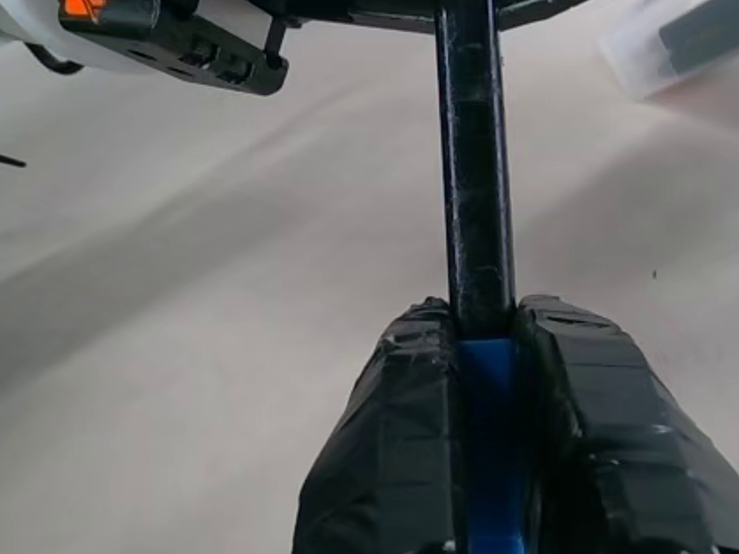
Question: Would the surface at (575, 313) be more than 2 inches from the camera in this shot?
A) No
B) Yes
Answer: B)

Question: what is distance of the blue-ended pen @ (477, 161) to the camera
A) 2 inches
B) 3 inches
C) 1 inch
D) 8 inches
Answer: B)

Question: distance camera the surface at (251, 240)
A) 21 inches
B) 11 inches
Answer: B)

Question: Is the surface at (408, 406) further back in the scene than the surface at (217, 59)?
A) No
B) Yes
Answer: A)

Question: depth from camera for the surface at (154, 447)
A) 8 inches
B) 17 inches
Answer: A)

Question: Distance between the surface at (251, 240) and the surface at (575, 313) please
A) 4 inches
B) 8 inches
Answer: B)

